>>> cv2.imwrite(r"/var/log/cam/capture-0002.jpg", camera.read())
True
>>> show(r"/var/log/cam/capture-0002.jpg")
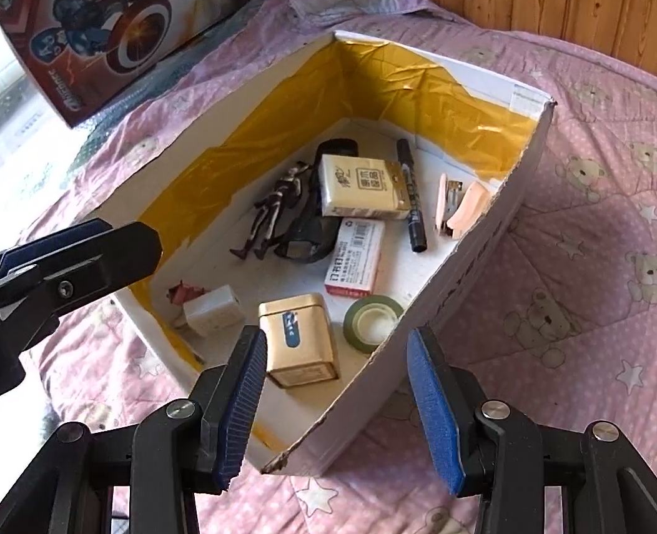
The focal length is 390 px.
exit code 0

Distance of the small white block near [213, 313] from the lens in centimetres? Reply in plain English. Seen from the camera, the small white block near [213, 313] lies at a depth of 29.8 cm.
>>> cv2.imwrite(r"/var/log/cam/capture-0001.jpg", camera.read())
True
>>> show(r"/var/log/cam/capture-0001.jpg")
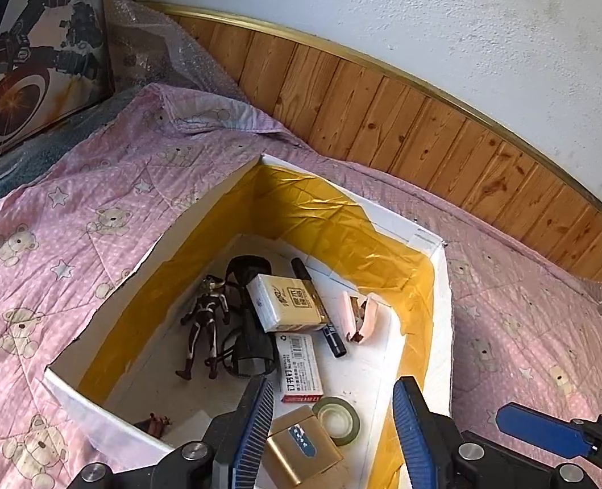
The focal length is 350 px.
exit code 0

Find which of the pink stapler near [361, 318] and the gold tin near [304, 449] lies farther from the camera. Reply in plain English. Between the pink stapler near [361, 318] and the gold tin near [304, 449], the more distant from the lens is the pink stapler.
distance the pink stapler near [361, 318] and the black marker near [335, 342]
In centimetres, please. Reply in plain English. The segment joining the pink stapler near [361, 318] and the black marker near [335, 342] has a length of 4.3 cm.
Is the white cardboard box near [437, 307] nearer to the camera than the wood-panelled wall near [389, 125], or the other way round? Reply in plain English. Of the wood-panelled wall near [389, 125] and the white cardboard box near [437, 307], the one in front from the camera's view is the white cardboard box.
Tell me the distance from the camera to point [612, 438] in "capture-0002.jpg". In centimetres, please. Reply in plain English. Point [612, 438] in "capture-0002.jpg" sits 6.3 cm from the camera.
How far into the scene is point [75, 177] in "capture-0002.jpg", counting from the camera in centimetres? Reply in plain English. The photo places point [75, 177] in "capture-0002.jpg" at a depth of 47.3 cm.
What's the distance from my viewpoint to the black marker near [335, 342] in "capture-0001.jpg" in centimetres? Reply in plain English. Relative to the camera, the black marker near [335, 342] in "capture-0001.jpg" sits at a depth of 35.0 cm.
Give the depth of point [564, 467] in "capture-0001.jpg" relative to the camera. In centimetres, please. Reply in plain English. Point [564, 467] in "capture-0001.jpg" has a depth from the camera of 5.3 cm.
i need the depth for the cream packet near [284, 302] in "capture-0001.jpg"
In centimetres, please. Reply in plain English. The camera is separated from the cream packet near [284, 302] in "capture-0001.jpg" by 32.6 cm.
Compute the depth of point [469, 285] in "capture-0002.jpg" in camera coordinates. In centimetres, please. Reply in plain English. Point [469, 285] in "capture-0002.jpg" lies at roughly 26.4 cm from the camera.
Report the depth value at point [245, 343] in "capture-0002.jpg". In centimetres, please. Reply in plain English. In camera coordinates, point [245, 343] in "capture-0002.jpg" has a depth of 11.1 cm.
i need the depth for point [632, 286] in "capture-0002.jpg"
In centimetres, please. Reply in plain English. The camera is separated from point [632, 286] in "capture-0002.jpg" by 26.4 cm.
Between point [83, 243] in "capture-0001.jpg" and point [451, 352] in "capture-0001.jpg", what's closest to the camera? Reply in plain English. The nearer to the camera, of point [83, 243] in "capture-0001.jpg" and point [451, 352] in "capture-0001.jpg", is point [451, 352] in "capture-0001.jpg".
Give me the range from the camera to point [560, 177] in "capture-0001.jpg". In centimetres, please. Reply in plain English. Point [560, 177] in "capture-0001.jpg" sits 61.2 cm from the camera.
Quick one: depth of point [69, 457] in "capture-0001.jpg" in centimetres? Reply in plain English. From where the picture was taken, point [69, 457] in "capture-0001.jpg" is about 18.9 cm away.
